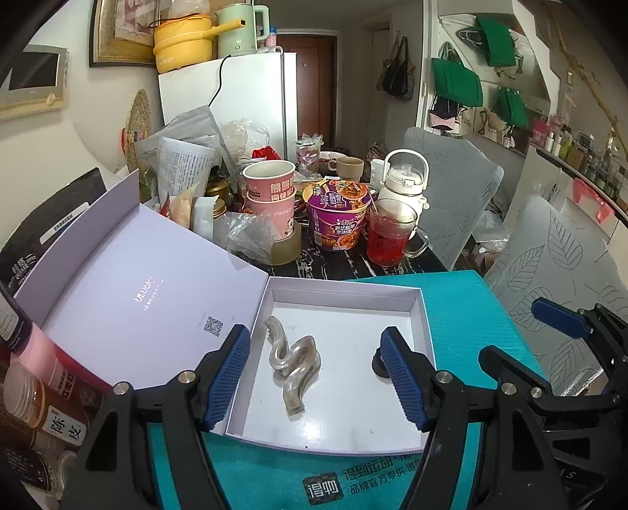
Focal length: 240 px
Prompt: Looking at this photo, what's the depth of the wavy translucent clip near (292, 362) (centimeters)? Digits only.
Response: 26

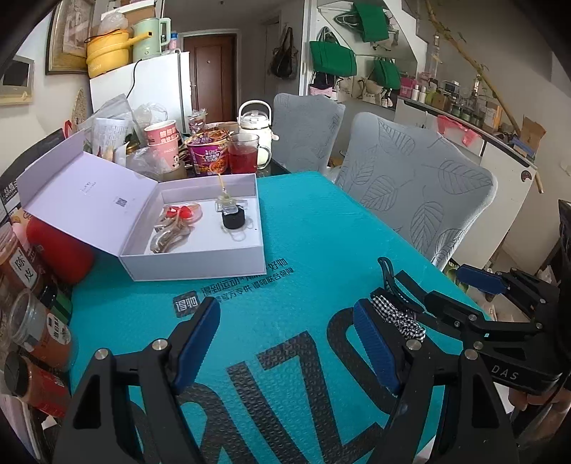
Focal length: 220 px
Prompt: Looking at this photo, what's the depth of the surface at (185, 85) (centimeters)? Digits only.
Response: 77

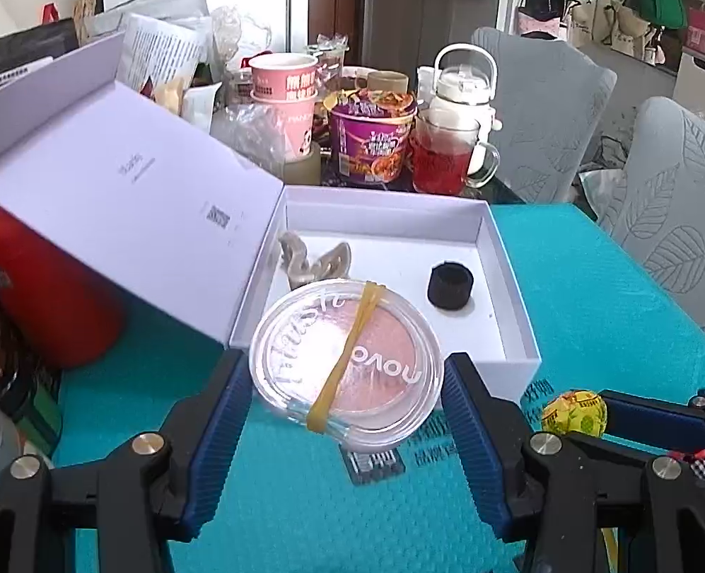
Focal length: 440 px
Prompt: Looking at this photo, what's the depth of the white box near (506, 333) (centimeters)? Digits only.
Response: 36

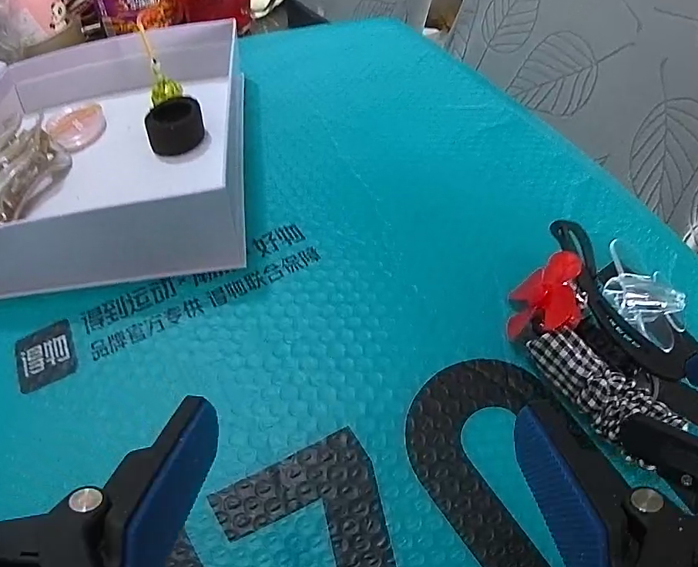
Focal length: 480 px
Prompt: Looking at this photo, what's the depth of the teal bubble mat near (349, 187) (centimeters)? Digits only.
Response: 30

